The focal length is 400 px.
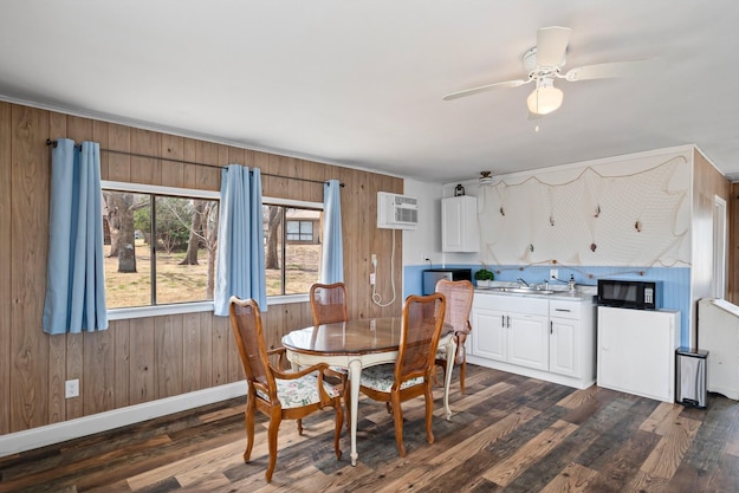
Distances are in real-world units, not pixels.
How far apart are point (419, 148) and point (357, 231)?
1301 millimetres

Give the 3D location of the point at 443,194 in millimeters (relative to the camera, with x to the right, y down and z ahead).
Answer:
(1091, -763, 5871)

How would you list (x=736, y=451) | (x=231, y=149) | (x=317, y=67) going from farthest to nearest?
(x=231, y=149) → (x=736, y=451) → (x=317, y=67)

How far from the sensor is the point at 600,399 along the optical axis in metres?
3.66

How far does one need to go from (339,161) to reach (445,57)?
8.23ft

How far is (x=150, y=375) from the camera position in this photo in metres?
3.22

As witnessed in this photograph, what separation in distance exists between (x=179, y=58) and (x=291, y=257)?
2441 millimetres

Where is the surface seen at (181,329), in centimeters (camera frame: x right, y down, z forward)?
(-161, 71, 340)

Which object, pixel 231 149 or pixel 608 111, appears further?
pixel 231 149

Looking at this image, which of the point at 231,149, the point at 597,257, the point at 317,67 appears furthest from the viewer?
the point at 597,257

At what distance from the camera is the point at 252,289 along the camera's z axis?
12.1 feet

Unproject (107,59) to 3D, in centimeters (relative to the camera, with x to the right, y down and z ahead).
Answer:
(-139, -99, 210)

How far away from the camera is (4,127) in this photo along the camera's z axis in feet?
8.53

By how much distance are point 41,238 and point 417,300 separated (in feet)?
8.54

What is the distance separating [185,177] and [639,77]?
3.35 meters

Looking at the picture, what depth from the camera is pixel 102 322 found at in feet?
9.47

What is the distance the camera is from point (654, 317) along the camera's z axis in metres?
3.67

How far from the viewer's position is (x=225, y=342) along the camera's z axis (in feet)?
12.0

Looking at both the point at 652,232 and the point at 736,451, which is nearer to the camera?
the point at 736,451

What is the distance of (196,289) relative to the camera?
3.61 m

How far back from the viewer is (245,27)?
1805 millimetres

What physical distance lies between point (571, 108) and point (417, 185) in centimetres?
283

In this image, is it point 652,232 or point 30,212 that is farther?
point 652,232
